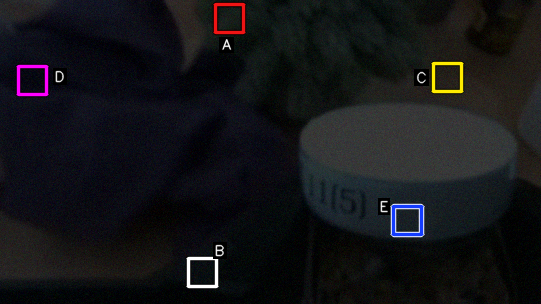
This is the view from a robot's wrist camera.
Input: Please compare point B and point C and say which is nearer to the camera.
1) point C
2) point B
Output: 2) point B
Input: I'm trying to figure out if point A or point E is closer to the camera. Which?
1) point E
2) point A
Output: 1) point E
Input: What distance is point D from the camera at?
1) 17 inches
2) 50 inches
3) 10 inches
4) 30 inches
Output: 3) 10 inches
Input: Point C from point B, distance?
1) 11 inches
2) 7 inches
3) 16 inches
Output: 3) 16 inches
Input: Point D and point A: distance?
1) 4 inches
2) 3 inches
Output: 1) 4 inches
